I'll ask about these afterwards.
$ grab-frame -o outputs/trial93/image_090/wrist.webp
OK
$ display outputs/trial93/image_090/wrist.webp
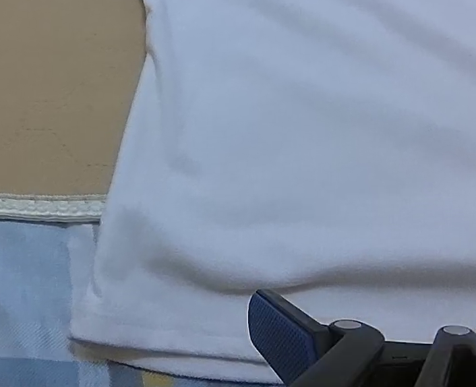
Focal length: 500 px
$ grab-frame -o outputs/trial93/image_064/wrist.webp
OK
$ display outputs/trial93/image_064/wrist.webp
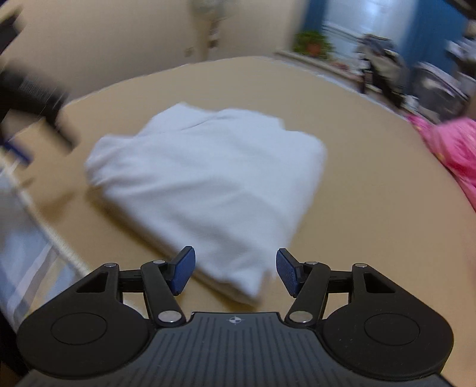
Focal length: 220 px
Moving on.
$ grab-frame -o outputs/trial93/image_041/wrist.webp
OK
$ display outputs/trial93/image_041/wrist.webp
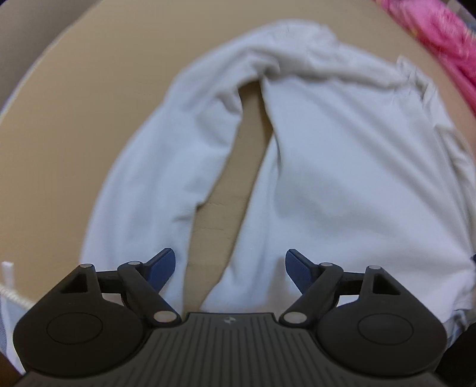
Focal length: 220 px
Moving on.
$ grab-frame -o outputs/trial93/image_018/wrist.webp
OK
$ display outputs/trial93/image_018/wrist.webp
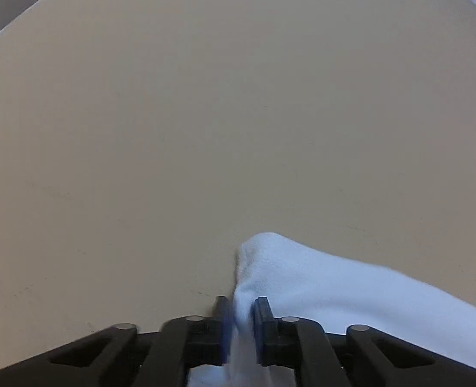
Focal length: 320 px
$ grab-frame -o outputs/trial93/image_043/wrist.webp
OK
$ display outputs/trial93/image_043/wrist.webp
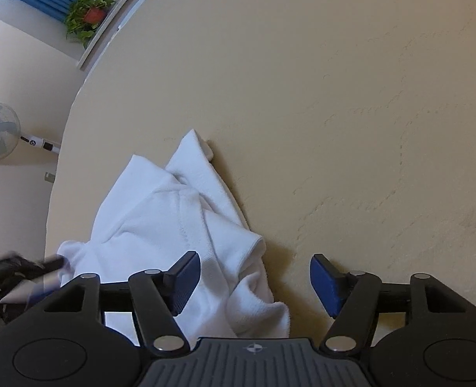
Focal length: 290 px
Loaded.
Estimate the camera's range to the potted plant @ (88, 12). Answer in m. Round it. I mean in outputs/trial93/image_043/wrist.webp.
approximately 1.73 m
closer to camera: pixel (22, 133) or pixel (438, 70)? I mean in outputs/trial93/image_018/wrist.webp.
pixel (22, 133)
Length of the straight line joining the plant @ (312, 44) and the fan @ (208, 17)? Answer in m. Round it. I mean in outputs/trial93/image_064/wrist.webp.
approximately 1.12 m
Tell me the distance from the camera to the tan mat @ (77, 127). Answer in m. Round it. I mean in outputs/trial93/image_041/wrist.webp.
approximately 0.20 m
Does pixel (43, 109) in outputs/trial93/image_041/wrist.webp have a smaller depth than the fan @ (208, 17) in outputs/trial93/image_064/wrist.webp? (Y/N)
Y
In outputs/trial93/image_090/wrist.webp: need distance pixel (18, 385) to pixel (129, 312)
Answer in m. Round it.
approximately 0.07 m
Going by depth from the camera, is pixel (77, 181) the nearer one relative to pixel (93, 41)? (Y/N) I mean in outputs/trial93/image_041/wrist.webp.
Y
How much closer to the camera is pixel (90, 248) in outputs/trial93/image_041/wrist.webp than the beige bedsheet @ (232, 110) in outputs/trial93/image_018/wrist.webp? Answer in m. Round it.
0.11 m
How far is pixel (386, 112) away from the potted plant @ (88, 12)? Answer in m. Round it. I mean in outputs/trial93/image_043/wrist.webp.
approximately 2.42 m
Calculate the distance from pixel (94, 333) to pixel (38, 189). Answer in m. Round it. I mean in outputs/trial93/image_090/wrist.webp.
approximately 0.10 m
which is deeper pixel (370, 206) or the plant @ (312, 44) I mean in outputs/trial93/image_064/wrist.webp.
the plant @ (312, 44)
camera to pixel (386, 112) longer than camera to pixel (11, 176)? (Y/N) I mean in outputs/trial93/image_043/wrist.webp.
N
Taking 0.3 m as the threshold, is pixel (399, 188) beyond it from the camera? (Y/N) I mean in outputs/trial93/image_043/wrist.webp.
N
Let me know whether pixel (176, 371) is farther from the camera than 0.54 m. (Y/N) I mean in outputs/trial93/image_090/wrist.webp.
N
